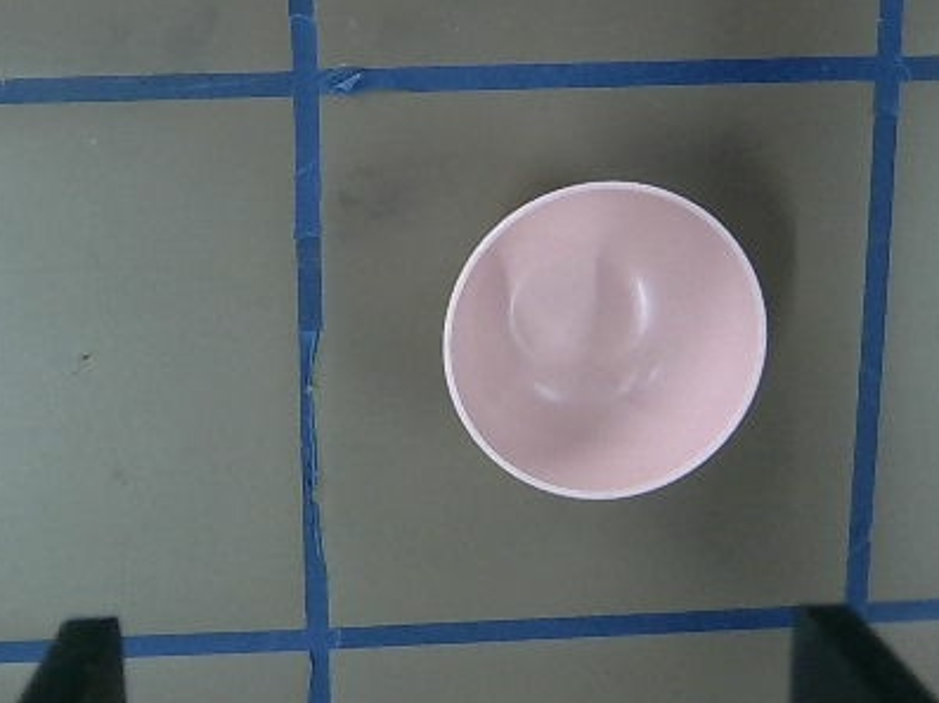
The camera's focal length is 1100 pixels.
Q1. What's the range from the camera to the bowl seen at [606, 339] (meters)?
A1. 0.452 m

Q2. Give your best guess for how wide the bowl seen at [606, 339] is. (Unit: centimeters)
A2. 11.9 cm

